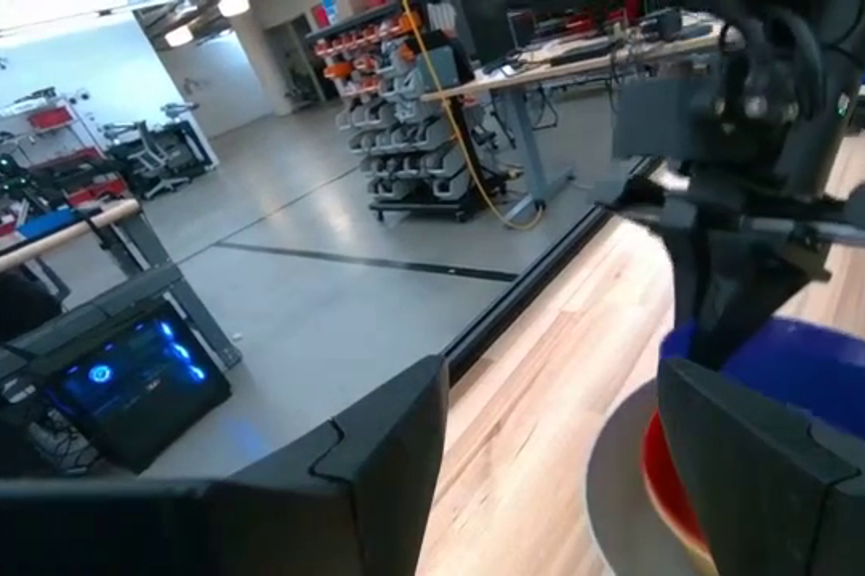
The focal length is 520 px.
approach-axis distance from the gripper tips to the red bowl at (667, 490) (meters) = 0.07
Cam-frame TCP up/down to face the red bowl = down
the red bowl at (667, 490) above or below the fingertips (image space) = below
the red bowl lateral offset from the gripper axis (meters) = right: 0.05
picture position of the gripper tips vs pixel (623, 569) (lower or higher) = higher
